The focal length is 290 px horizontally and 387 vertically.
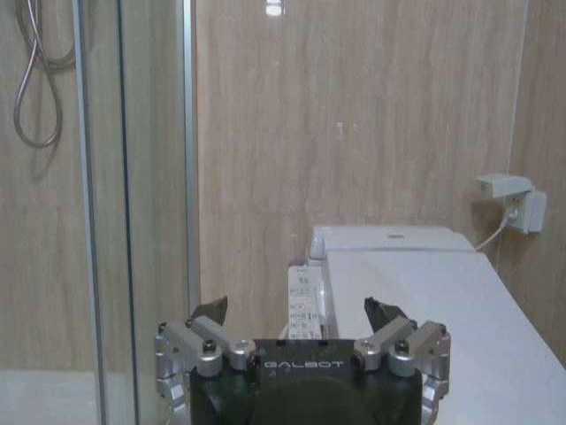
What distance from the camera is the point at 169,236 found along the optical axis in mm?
923

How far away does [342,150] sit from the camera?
95.7 cm

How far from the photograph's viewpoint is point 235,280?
0.971 metres

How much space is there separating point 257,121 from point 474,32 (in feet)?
2.433

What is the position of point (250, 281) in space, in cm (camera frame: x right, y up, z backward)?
(-12.1, -16.3, -97.4)

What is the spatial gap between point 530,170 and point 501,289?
59.0 cm

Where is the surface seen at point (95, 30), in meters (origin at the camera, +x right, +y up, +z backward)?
(-0.343, 0.251, -0.516)

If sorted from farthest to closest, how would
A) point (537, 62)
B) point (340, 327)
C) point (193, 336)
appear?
point (537, 62) → point (340, 327) → point (193, 336)

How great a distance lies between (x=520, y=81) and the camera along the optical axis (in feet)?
3.113

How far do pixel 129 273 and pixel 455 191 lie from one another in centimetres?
99.9

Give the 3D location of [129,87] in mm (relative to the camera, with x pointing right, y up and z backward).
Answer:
(-348, 214, -636)

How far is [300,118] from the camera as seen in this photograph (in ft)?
3.104

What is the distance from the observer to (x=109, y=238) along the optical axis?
58.7 cm

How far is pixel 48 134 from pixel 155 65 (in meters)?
0.429

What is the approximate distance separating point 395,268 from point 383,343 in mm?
502

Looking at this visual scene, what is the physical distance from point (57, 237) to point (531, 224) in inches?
58.39

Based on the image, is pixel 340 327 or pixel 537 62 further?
pixel 537 62

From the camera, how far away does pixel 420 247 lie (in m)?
0.648

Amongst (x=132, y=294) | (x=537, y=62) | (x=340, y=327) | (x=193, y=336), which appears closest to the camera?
(x=193, y=336)

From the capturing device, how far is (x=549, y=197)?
85.9 centimetres

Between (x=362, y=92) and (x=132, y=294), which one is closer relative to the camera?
(x=132, y=294)

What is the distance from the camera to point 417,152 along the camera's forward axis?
3.153ft

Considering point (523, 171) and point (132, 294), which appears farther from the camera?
point (523, 171)
